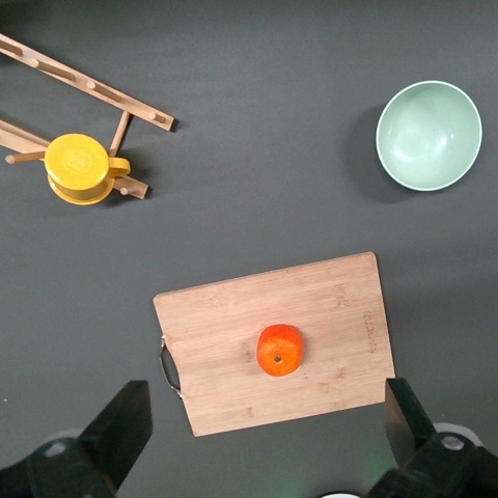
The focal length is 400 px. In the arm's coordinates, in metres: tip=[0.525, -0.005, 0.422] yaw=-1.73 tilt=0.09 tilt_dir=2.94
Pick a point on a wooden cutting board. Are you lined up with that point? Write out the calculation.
Wooden cutting board: pixel (212, 322)
Spot straight below the gripper: (288, 242)
Error right in the picture: about -0.115 m
Error up in the picture: about -0.114 m
Picture right, in the arm's axes = (cos(yaw), sin(yaw)) = (cos(-1.73), sin(-1.73)) = (-0.159, -0.987)
Picture up, in the arm's axes = (-sin(yaw), cos(yaw)) = (0.987, -0.159)
Move = error right * picture right + error up * picture up = -0.115 * (-0.159, -0.987) + (-0.114) * (0.987, -0.159) = (-0.094, 0.132) m
Goal = tip + move = (0.525, -0.005) + (-0.094, 0.132) = (0.431, 0.127) m
Distance to move = sqrt((-0.094)^2 + 0.132^2) = 0.162 m
Lined up (within 0.02 m)? 0.162 >= 0.02, so no
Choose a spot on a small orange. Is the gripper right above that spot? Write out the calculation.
Small orange: pixel (281, 341)
Spot straight below the gripper: (288, 242)
Error right in the picture: about -0.011 m
Error up in the picture: about -0.126 m
Picture right, in the arm's axes = (cos(yaw), sin(yaw)) = (cos(-1.73), sin(-1.73)) = (-0.159, -0.987)
Picture up, in the arm's axes = (-sin(yaw), cos(yaw)) = (0.987, -0.159)
Move = error right * picture right + error up * picture up = -0.011 * (-0.159, -0.987) + (-0.126) * (0.987, -0.159) = (-0.123, 0.031) m
Goal = tip + move = (0.525, -0.005) + (-0.123, 0.031) = (0.402, 0.026) m
Distance to move = sqrt((-0.123)^2 + 0.031^2) = 0.127 m
Lined up (within 0.02 m)? 0.127 >= 0.02, so no
